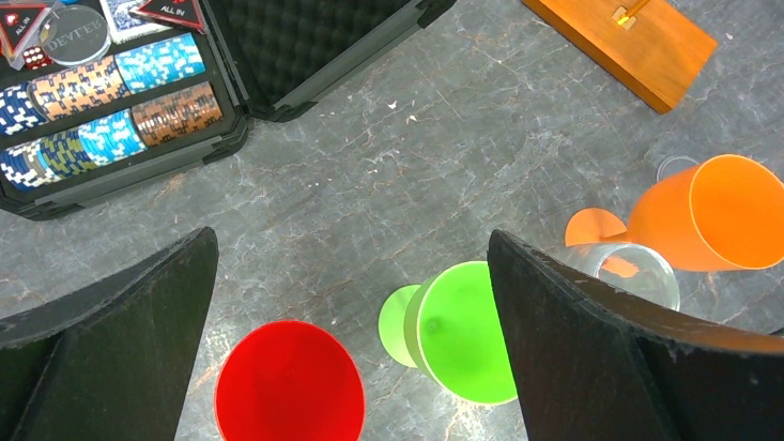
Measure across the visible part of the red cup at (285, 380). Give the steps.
True size ≈ 8.0 cm
Endpoints: (217, 380), (360, 380)
Apparent size = 360 - 217 = 143 px
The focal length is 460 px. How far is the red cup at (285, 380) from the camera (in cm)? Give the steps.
Depth = focal length · true size / apparent size = 460 · 8.0 / 143 = 25.7 cm
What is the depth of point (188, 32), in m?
0.418
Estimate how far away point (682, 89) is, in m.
0.521
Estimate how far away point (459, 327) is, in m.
0.350
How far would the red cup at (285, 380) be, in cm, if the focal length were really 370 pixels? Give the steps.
Depth = focal length · true size / apparent size = 370 · 8.0 / 143 = 20.7 cm
